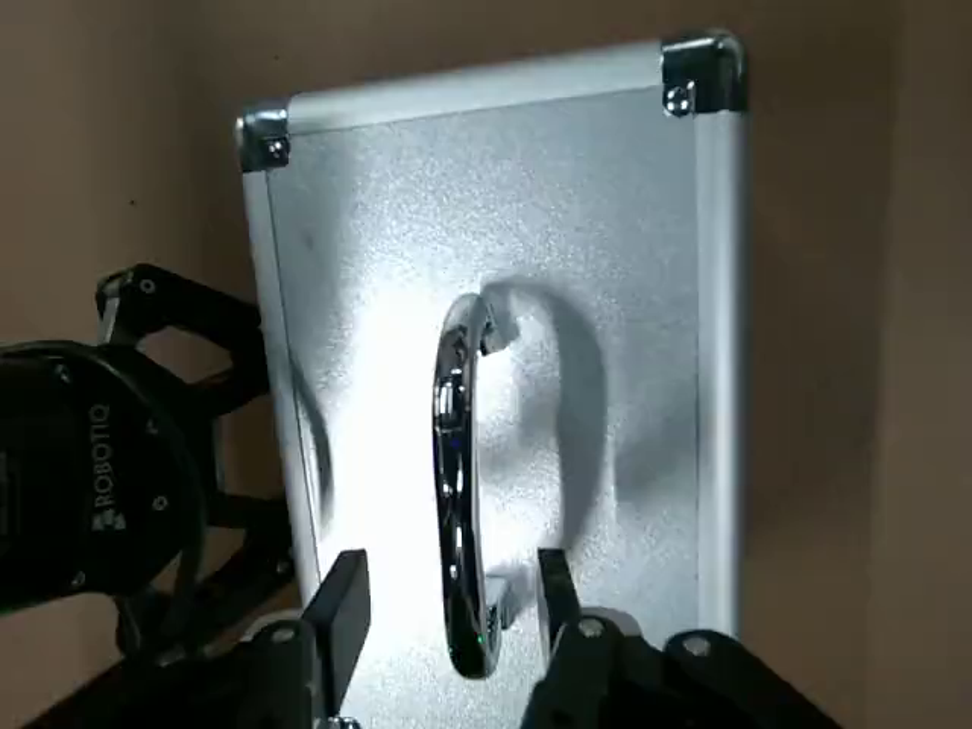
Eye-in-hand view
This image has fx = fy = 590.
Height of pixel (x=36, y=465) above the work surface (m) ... 0.21
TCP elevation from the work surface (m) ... 0.20
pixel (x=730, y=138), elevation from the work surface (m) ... 0.16
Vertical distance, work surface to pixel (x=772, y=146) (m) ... 0.00
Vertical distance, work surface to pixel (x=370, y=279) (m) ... 0.16
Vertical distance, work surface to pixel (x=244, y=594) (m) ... 0.16
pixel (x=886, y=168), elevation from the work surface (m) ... 0.00
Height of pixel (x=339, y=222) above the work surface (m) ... 0.16
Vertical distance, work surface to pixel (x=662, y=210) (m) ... 0.16
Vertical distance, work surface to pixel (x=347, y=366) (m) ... 0.16
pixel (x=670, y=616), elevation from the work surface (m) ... 0.15
